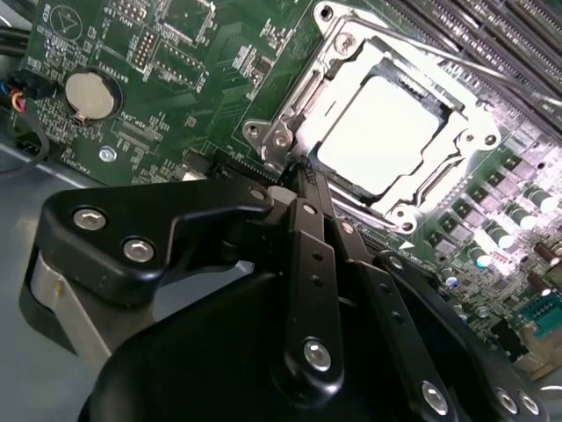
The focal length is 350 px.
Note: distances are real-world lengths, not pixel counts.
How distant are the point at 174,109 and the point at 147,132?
1.8cm

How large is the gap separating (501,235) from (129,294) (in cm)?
18.2

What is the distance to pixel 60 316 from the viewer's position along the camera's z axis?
7.5 centimetres

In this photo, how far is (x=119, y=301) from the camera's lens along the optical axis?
0.235 ft

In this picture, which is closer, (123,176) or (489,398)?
(489,398)

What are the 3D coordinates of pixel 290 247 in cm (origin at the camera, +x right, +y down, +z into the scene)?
(0.3, 1.1, 9.6)

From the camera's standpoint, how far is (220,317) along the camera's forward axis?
72mm

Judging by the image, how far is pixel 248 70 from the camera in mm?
146

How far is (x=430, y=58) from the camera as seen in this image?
0.465ft

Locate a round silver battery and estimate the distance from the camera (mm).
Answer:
(90, 96), 146 mm

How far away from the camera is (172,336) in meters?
0.064

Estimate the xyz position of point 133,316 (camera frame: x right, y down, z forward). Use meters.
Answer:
(-0.031, 0.023, 0.072)

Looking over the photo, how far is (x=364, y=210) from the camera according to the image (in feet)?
0.578

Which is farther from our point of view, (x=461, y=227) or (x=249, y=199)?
(x=461, y=227)

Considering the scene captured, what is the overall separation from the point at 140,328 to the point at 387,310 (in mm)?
57

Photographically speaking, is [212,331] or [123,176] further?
[123,176]

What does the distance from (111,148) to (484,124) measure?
172mm

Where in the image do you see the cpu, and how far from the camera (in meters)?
(386, 132), 0.151 meters

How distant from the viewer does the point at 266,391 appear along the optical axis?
6.2cm
